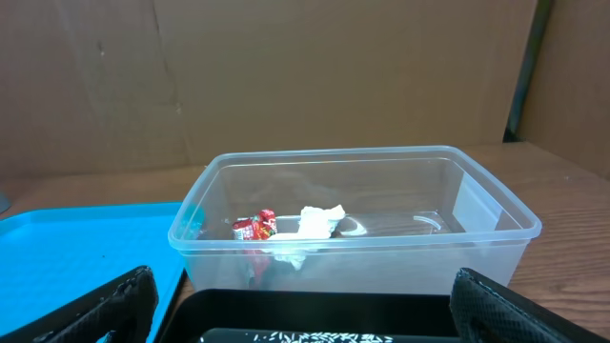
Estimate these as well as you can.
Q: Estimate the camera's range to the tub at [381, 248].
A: 24.1 centimetres
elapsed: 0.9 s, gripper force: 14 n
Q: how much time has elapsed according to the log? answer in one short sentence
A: the elapsed time is 0.9 s.
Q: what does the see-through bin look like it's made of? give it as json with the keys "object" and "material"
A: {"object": "see-through bin", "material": "plastic"}
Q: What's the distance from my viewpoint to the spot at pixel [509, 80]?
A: 57.0 centimetres
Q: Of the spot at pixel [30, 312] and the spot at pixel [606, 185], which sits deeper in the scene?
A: the spot at pixel [606, 185]
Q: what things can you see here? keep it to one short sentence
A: there's a clear bin with a red item and a crumpled white item in it, a blue tray or mat, a black container, brown panels and two dark gripper fingers on a wooden surface.
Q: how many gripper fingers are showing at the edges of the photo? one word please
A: two
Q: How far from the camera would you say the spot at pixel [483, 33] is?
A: 53.2 centimetres
